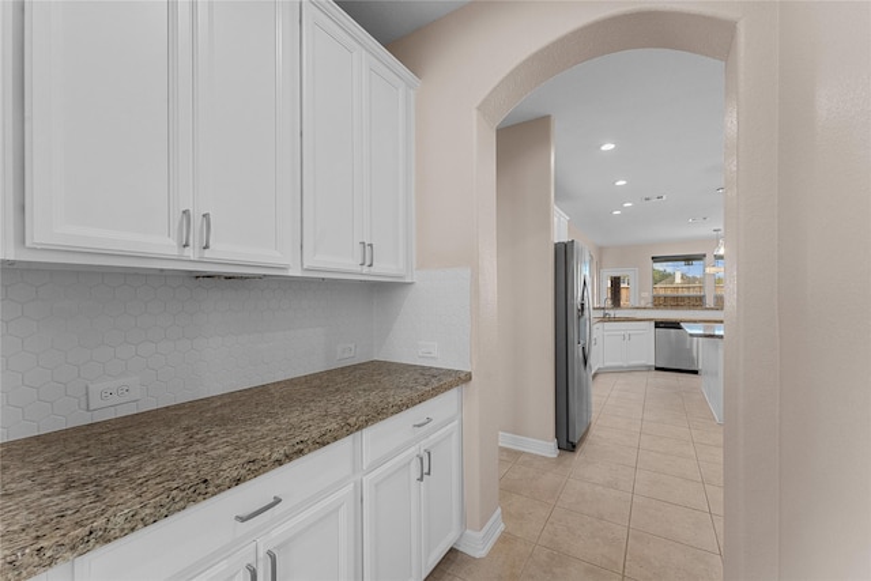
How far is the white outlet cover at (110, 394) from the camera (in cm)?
115.7
